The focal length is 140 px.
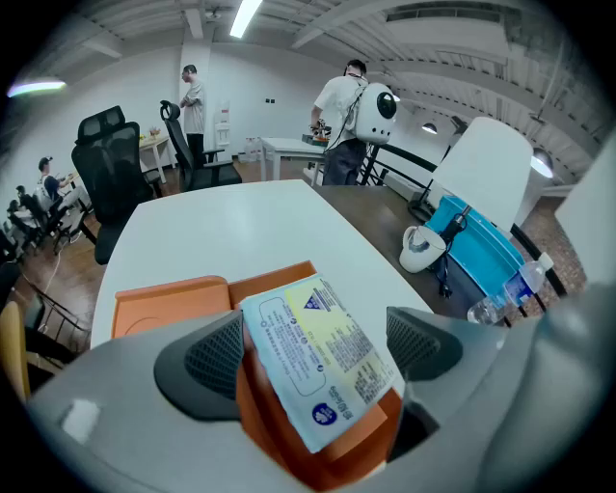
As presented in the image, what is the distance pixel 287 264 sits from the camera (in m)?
0.246

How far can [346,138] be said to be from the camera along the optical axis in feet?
2.214

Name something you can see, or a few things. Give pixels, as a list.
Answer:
- pack (308, 337)

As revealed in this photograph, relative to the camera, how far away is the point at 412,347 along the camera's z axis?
0.053 m

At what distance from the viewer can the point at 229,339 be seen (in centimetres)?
6.3

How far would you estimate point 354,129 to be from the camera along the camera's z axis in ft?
2.027

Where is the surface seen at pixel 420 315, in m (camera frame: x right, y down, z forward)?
(0.054, 0.034, 0.056)

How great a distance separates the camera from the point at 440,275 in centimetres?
27.5

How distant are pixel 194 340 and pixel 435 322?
97mm

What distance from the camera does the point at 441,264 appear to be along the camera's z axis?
274mm

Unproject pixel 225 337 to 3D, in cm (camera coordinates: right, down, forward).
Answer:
(-4.1, 4.5, 5.9)

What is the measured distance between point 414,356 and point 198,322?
10.2 centimetres

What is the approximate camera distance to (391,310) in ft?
0.245
